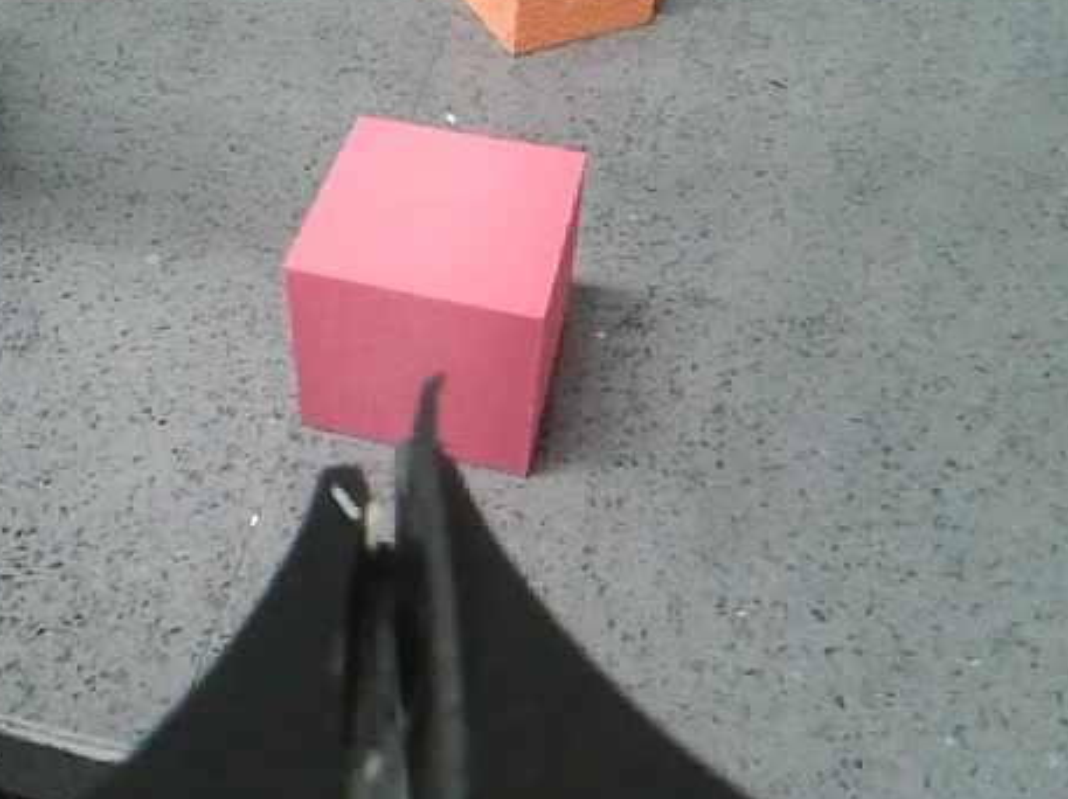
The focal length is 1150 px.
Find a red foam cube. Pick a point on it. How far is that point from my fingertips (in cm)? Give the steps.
Where the fingertips would meet: pixel (398, 552), depth ≈ 11.7 cm
Red foam cube: pixel (431, 258), depth ≈ 26.7 cm
Forward = object depth - fingertip depth = 26.7 - 11.7 = 15.0 cm
Right of the fingertips ≈ 1.1 cm
Down from the fingertips ≈ -2.7 cm
Straight-line distance = sqrt(forward^2 + right^2 + down^2) = sqrt(15.0^2 + 1.1^2 + (-2.7)^2) = 15.3 cm
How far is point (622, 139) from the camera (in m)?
0.393
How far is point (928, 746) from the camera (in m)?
0.242
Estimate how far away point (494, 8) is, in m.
0.436
